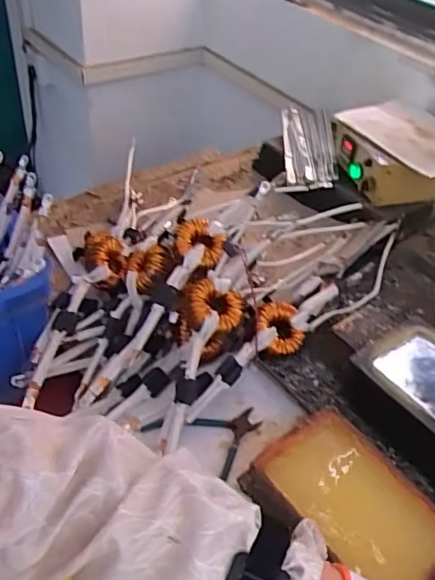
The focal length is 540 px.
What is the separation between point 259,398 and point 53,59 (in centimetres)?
126.2

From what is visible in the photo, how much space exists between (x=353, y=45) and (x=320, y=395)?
2.793 feet

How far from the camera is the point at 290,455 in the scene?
599 mm

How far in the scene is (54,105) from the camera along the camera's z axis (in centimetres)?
170.4

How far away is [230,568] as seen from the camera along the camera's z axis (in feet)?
1.06

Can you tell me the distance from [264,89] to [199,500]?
1.35 meters

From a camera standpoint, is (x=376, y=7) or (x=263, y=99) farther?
(x=263, y=99)

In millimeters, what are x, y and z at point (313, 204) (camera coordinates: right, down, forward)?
(192, -171, 1082)

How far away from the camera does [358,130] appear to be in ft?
3.36

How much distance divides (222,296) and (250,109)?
0.97m

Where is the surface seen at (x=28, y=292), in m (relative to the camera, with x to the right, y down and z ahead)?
(-0.237, 0.004, 0.689)

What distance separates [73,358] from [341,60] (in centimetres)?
91.8

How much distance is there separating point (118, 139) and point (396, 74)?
0.88m

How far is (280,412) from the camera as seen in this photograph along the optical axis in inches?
27.74

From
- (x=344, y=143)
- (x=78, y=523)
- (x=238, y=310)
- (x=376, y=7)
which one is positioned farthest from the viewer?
(x=376, y=7)

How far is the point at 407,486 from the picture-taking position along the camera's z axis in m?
0.59

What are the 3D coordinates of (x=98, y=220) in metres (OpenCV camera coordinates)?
(-0.222, -0.131, 1.027)

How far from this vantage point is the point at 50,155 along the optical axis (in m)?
1.89

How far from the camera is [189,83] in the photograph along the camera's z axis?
162.1 centimetres

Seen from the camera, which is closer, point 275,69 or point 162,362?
point 162,362

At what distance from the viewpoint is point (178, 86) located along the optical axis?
164.4 centimetres

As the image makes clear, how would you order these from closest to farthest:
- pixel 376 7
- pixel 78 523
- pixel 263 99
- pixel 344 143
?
1. pixel 78 523
2. pixel 344 143
3. pixel 376 7
4. pixel 263 99

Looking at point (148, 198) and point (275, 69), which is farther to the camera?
point (275, 69)
